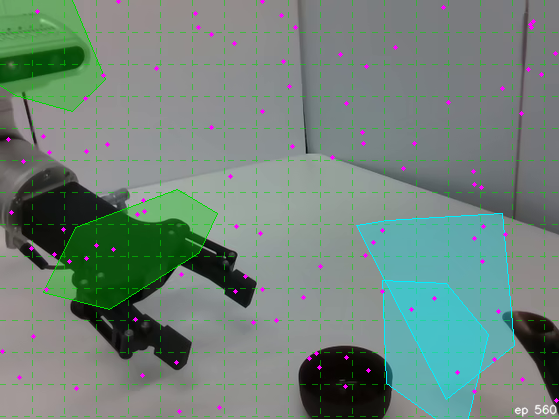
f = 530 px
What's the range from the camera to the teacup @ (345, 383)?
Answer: roughly 31.7 cm
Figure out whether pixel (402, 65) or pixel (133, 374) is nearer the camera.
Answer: pixel (133, 374)
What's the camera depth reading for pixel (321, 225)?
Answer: roughly 57.9 cm
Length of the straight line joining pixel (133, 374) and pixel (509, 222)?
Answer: roughly 39.7 cm
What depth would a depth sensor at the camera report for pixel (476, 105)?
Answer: roughly 58.4 cm
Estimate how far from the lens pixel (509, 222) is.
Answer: roughly 54.8 cm
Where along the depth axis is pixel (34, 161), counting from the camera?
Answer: roughly 32.9 cm
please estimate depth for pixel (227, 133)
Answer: roughly 81.1 cm
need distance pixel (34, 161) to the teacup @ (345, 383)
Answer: roughly 23.3 cm
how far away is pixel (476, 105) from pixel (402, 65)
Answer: roughly 11.8 cm
